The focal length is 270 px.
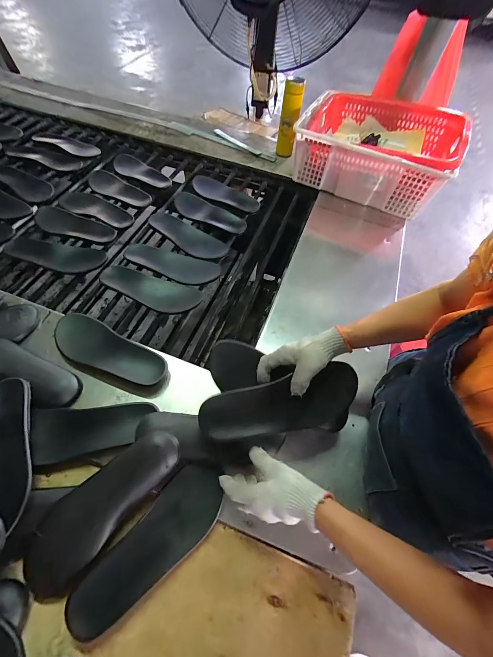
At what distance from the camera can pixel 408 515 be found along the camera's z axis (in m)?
0.380

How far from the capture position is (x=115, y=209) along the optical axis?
86.1 centimetres

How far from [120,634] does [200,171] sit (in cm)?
124.4

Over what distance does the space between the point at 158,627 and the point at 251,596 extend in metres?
0.135

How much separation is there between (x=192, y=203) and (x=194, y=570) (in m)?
0.914

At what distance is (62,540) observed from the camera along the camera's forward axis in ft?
1.338

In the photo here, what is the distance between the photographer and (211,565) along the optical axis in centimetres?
42.8

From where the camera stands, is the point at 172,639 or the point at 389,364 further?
the point at 389,364

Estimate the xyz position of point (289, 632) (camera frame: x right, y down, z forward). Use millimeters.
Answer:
(62, 438, 395)

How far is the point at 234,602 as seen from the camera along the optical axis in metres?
0.408

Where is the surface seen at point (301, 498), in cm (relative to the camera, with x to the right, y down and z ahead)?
(7.6, 23.4, 37.7)

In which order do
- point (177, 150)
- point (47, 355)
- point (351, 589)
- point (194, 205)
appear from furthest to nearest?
point (177, 150)
point (194, 205)
point (47, 355)
point (351, 589)

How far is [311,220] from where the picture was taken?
0.878 metres

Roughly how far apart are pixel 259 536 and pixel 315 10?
2.984m

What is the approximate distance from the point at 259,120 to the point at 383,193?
825mm

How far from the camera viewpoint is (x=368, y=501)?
471mm

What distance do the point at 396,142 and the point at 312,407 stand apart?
1.001 m

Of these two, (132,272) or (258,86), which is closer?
(132,272)

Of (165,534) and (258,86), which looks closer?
(165,534)

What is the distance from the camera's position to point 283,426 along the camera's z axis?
458 millimetres

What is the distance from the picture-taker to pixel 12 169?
93.0cm

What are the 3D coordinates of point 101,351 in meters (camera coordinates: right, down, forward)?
(-0.300, 0.049, 0.569)

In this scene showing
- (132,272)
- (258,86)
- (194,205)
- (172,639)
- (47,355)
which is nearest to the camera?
(172,639)
